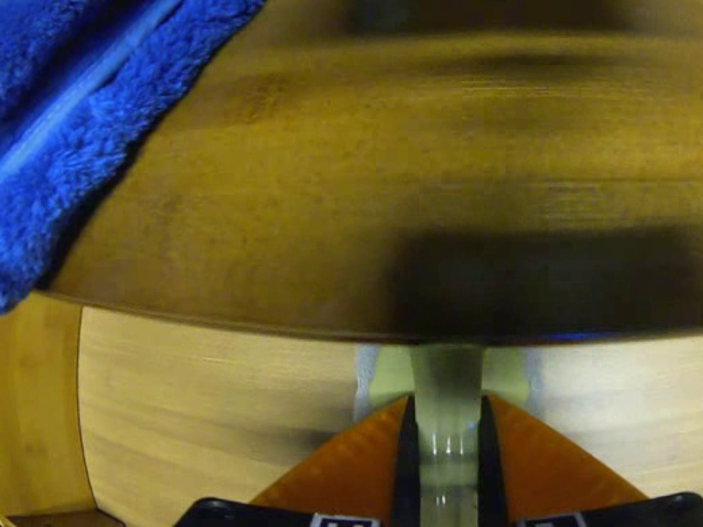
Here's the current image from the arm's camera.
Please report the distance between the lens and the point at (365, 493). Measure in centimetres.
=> 8.5 centimetres
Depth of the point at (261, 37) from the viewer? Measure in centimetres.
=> 11.5 centimetres
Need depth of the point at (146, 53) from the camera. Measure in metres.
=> 0.102 metres
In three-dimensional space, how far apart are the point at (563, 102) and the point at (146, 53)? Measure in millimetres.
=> 110 millimetres
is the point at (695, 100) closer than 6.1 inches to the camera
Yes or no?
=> Yes
